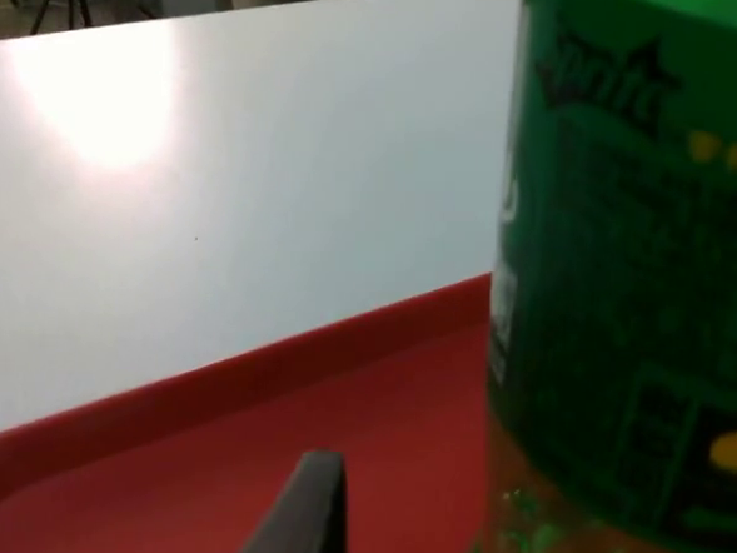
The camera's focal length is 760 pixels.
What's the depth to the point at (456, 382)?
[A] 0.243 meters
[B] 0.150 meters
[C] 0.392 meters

A

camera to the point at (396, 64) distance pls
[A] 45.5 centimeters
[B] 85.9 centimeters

A

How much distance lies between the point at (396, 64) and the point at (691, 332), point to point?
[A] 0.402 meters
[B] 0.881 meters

A

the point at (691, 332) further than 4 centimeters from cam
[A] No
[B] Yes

B

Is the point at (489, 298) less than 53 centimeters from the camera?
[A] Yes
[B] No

A

